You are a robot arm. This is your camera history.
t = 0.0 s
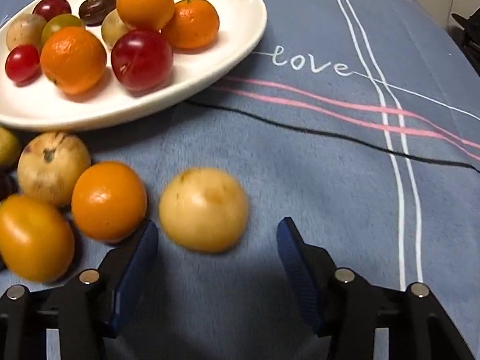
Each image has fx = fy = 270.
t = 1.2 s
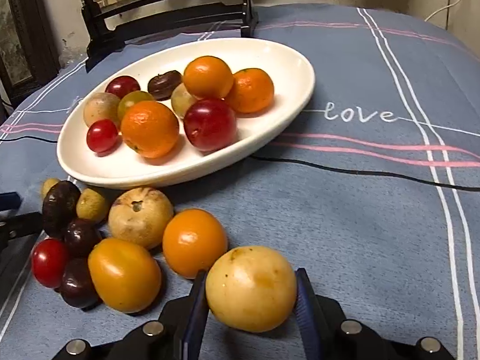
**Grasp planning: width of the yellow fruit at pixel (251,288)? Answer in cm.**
Close to 3.6 cm.

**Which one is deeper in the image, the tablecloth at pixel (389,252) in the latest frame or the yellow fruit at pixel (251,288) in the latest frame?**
I'd go with the tablecloth.

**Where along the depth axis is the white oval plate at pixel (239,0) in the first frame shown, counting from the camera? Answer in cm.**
Its depth is about 21.4 cm.

